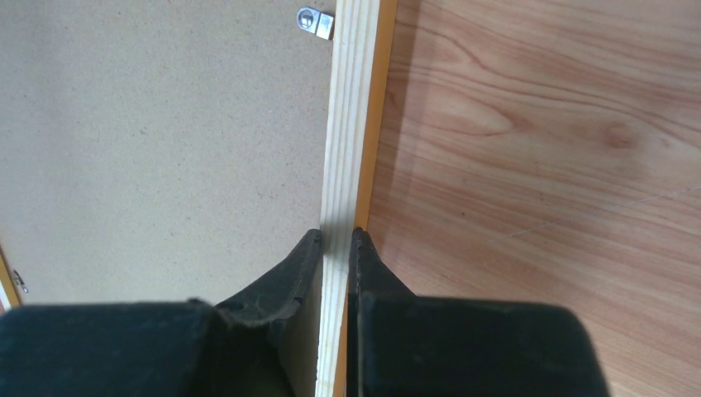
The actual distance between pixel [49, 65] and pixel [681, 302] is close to 32 centimetres.
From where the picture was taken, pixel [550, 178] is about 12 centimetres away.
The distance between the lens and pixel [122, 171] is 20 centimetres.
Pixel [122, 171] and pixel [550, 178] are 22 centimetres apart.
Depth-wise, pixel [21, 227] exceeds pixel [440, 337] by 25 centimetres.
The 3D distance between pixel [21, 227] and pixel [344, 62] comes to 32 centimetres.
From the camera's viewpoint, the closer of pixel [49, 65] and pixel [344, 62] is pixel [344, 62].
